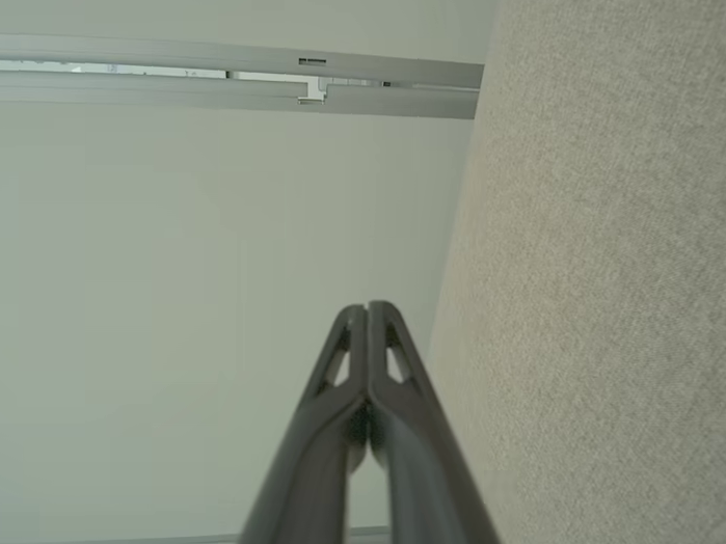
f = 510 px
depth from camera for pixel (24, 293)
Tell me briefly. Pixel (24, 293) is at a depth of 0.768 meters.
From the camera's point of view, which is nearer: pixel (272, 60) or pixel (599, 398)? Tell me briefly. From the camera's viewpoint, the closer of pixel (272, 60) and pixel (599, 398) is pixel (599, 398).
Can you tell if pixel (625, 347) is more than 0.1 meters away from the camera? Yes
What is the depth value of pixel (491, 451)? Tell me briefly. Pixel (491, 451) lies at roughly 0.321 meters from the camera.
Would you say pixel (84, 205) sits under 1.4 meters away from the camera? Yes
